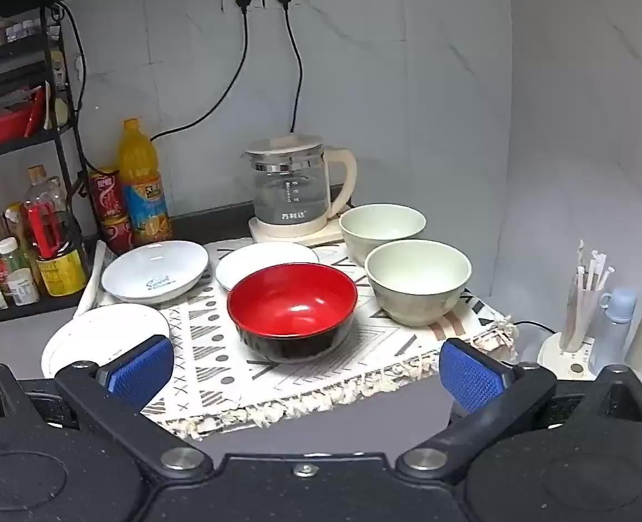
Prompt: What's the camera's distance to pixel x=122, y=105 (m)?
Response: 0.72

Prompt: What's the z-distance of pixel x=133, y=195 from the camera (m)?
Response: 0.73

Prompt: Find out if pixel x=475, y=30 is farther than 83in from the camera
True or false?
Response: false

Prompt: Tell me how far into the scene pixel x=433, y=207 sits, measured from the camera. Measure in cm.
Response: 112

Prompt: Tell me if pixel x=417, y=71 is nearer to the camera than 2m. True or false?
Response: true

